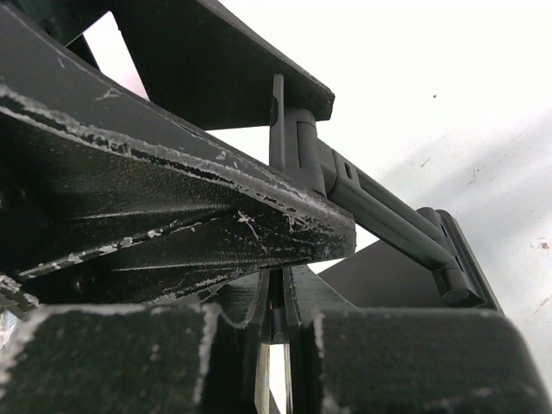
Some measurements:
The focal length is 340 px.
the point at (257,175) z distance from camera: 7 centimeters
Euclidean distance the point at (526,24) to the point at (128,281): 35 centimeters
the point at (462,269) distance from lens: 15 centimeters
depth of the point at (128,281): 9 centimeters
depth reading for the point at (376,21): 37 centimeters
